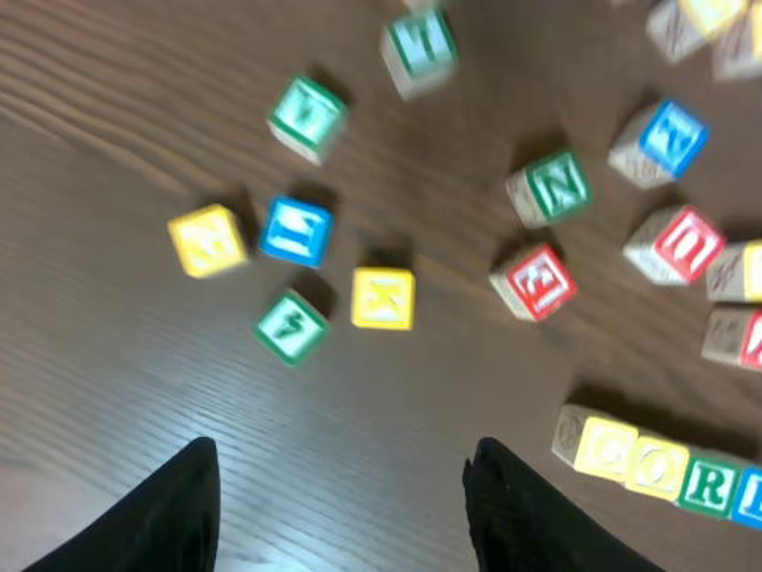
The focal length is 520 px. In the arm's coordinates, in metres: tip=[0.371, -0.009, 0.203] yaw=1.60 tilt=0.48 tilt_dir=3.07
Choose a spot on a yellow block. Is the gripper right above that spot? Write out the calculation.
Yellow block: pixel (205, 231)
Going straight down, the gripper lands at: (319, 353)
Gap right in the image ≈ -0.060 m
Gap up in the image ≈ 0.066 m
Image right, in the arm's axes = (cos(yaw), sin(yaw)) = (cos(1.60), sin(1.60)) = (-0.029, 1.000)
Image up, in the arm's axes = (-sin(yaw), cos(yaw)) = (-1.000, -0.029)
Move = gap right × image right + gap up × image up = -0.060 × (-0.029, 1.000) + 0.066 × (-1.000, -0.029) = (-0.064, -0.062) m
New position = tip + move = (0.371, -0.009) + (-0.064, -0.062) = (0.307, -0.071) m
Length of the move = √((-0.064)² + (-0.062)²) = 0.089 m
Lined up (within 0.02 m)? 0.089 ≥ 0.02, so no
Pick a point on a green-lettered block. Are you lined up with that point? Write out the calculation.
Green-lettered block: pixel (294, 324)
Going straight down, the gripper lands at: (319, 353)
Gap right in the image ≈ -0.013 m
Gap up in the image ≈ 0.017 m
Image right, in the arm's axes = (cos(yaw), sin(yaw)) = (cos(1.60), sin(1.60)) = (-0.029, 1.000)
Image up, in the arm's axes = (-sin(yaw), cos(yaw)) = (-1.000, -0.029)
Move = gap right × image right + gap up × image up = -0.013 × (-0.029, 1.000) + 0.017 × (-1.000, -0.029) = (-0.017, -0.013) m
New position = tip + move = (0.371, -0.009) + (-0.017, -0.013) = (0.354, -0.022) m
Length of the move = √((-0.017)² + (-0.013)²) = 0.021 m
Lined up (within 0.02 m)? 0.021 ≥ 0.02, so no
